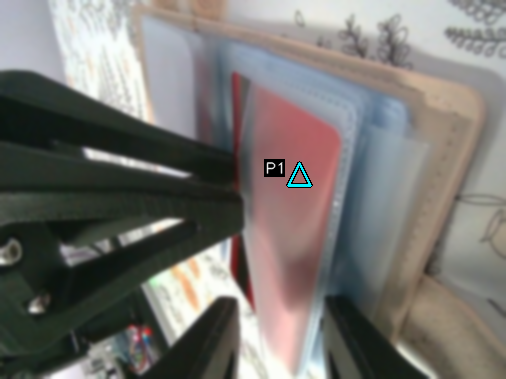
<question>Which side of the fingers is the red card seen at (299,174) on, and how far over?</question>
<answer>0.3 cm to the right, more or less.</answer>
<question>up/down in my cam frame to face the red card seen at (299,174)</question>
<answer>The gripper should go up.</answer>
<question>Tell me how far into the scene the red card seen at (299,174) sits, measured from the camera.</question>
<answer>Maybe 8.7 cm.</answer>
